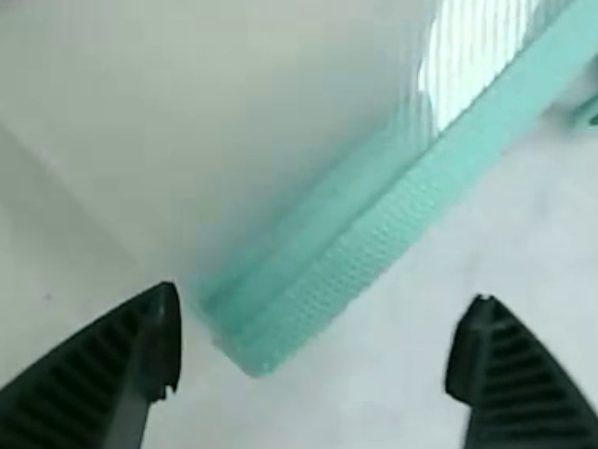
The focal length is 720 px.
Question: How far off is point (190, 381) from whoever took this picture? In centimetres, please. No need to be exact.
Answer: I'd estimate 16 centimetres.

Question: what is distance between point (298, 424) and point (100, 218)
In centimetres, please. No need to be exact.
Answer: They're about 6 centimetres apart.

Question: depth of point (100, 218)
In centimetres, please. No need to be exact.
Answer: Looks like 16 centimetres.

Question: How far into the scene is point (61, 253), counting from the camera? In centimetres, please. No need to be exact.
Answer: About 16 centimetres.

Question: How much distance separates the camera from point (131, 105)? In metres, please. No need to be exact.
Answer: About 0.16 metres.

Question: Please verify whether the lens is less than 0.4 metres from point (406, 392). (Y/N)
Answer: Y

